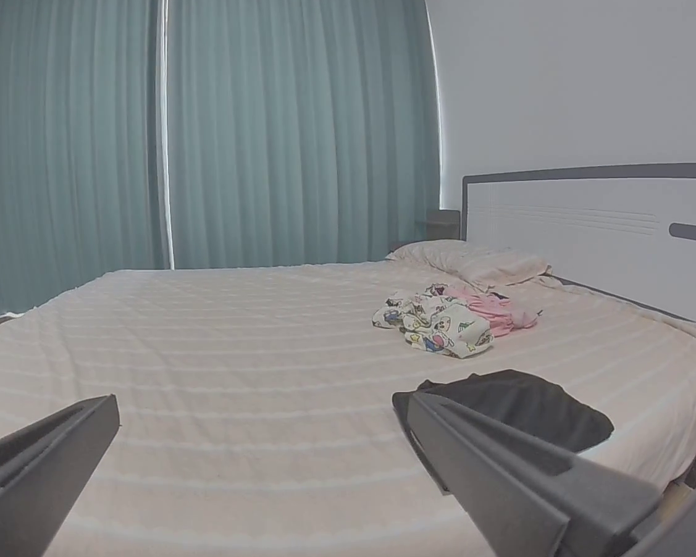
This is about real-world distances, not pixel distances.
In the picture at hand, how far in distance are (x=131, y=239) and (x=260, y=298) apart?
1.190m

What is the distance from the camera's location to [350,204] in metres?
2.012

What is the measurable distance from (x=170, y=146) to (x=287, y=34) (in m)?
1.029

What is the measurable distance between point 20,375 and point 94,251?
60.94 inches

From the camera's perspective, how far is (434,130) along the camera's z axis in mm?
2036

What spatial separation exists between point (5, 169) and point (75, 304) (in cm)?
157.9

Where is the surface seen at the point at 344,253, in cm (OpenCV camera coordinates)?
(-2.1, -16.0, 207.9)

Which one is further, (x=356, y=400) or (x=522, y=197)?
(x=522, y=197)

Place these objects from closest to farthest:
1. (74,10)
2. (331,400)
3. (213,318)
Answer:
(331,400) < (213,318) < (74,10)

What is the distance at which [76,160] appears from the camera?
142.9 centimetres

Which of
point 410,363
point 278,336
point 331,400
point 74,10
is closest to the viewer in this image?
point 331,400

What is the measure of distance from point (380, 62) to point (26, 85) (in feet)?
7.979

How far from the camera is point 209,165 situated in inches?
67.00

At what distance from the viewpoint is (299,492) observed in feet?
1.177

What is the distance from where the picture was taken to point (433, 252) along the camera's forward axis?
5.049ft

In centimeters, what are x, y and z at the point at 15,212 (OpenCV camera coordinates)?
(-217.9, -40.3, 135.5)

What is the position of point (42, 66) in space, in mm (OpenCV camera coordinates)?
(-1919, -1398, 1182)

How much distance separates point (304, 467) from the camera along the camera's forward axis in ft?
1.317

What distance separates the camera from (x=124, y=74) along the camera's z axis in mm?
1395

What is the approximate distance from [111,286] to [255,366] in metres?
0.946

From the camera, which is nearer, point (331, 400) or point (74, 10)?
point (331, 400)

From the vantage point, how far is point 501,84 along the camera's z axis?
1.418 metres

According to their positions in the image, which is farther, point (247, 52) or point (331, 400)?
point (247, 52)
